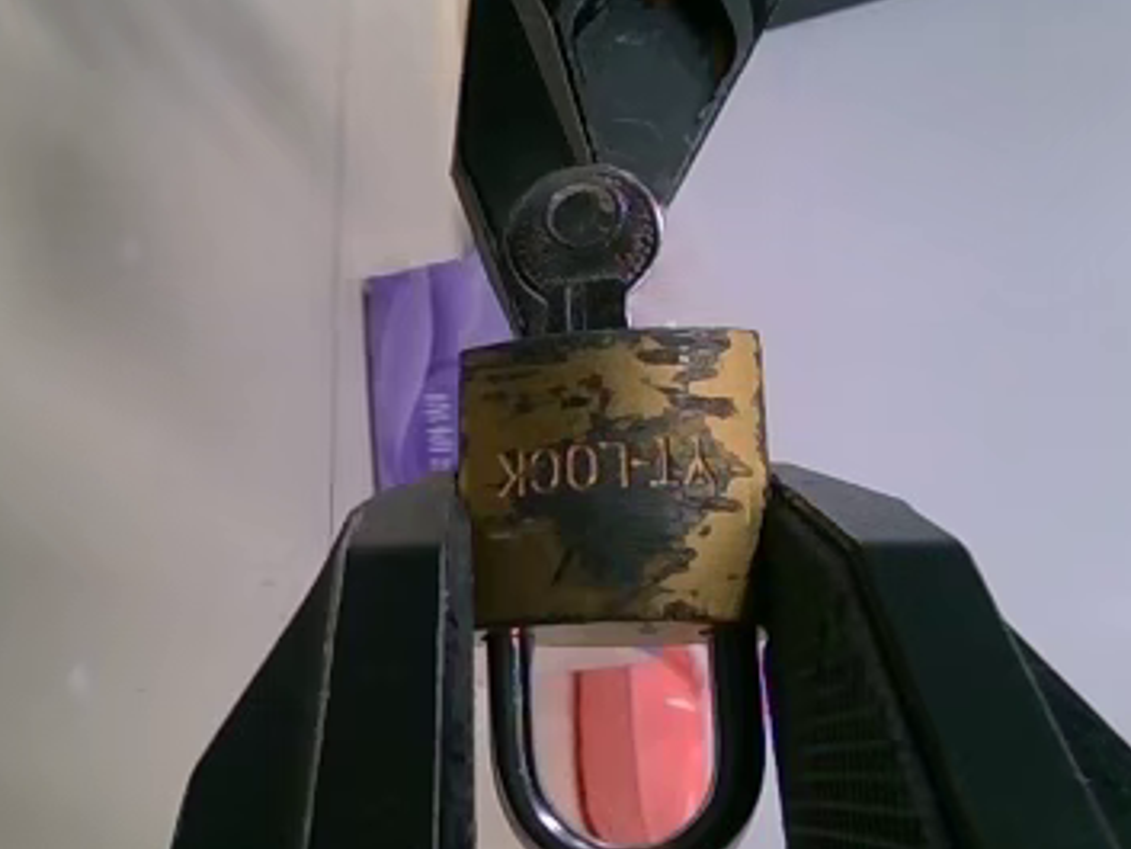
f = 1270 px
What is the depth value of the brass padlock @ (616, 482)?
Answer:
~9.4 centimetres.
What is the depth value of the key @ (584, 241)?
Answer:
~10.5 centimetres.
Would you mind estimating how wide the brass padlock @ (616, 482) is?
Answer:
~2.3 centimetres.
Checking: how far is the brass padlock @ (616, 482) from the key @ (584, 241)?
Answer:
~2.2 centimetres.
